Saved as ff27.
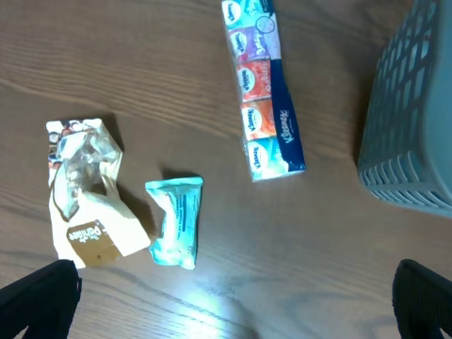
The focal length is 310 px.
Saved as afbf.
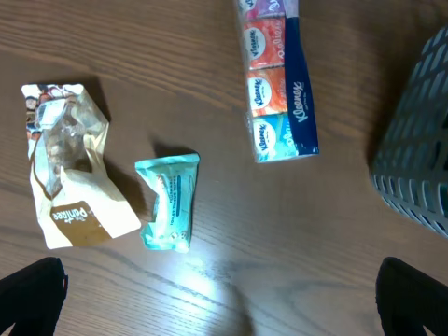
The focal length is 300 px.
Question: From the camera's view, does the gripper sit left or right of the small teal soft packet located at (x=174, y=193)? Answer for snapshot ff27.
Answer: Right.

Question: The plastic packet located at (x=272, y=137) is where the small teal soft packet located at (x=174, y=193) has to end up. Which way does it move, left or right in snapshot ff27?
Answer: Right.

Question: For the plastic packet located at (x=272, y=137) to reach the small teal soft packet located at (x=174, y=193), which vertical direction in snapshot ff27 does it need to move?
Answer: Down.

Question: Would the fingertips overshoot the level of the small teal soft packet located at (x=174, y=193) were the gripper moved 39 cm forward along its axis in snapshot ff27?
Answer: Yes.

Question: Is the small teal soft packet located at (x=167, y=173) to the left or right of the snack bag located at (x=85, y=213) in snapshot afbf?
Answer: Right.

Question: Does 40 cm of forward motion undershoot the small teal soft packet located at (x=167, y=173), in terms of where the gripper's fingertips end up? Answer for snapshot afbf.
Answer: No.

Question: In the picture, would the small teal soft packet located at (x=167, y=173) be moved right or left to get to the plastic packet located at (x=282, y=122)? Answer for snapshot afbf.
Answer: Right.

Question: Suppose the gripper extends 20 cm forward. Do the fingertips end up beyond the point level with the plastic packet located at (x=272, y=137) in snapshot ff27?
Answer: No.

